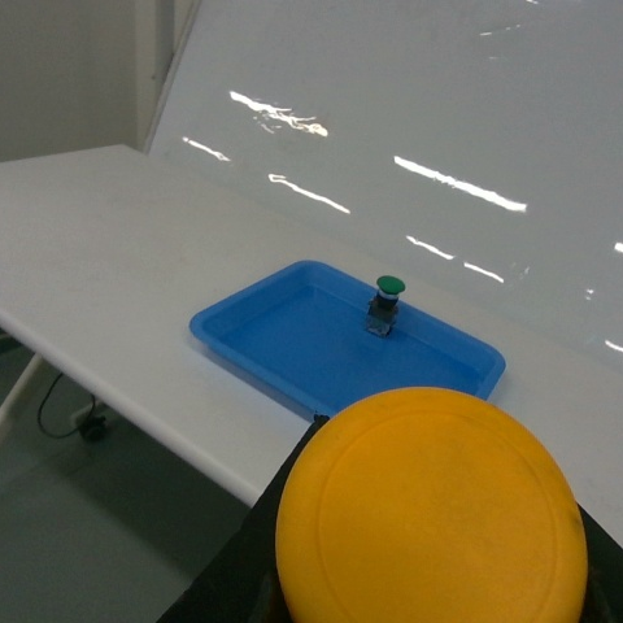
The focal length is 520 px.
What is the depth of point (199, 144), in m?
1.010
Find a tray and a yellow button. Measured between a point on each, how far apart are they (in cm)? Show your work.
Tray: pixel (291, 331), depth ≈ 65.8 cm
Yellow button: pixel (427, 512), depth ≈ 6.6 cm
Difference across the image ≈ 9.2 cm
Depth difference = 65.8 - 6.6 = 59.2 cm
Total distance = sqrt(difference across the image^2 + depth difference^2) = sqrt(9.2^2 + 59.2^2) = 59.9 cm
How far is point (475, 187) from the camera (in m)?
0.820
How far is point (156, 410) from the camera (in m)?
0.512
